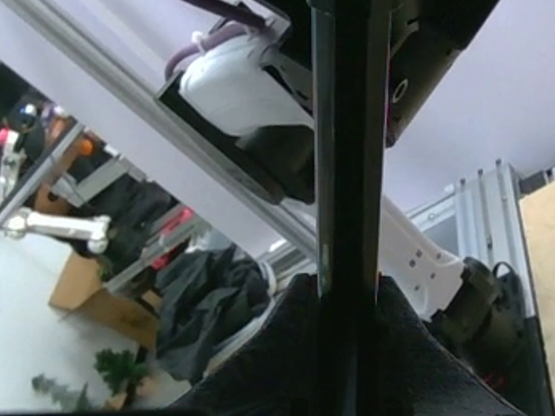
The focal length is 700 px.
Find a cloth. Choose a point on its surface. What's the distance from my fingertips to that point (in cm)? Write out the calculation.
Where the fingertips would meet: pixel (348, 326), depth ≈ 14.8 cm
Cloth: pixel (210, 281), depth ≈ 109.2 cm
Forward = object depth − fingertip depth = 109.2 − 14.8 = 94.4 cm
Right of the fingertips ≈ -22.8 cm
Down from the fingertips ≈ 9.8 cm
Distance = √(forward² + right² + down²) = √(94.4² + (-22.8)² + 9.8²) = 97.6 cm
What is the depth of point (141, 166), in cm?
117.6
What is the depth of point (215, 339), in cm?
105.4
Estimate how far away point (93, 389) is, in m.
2.891
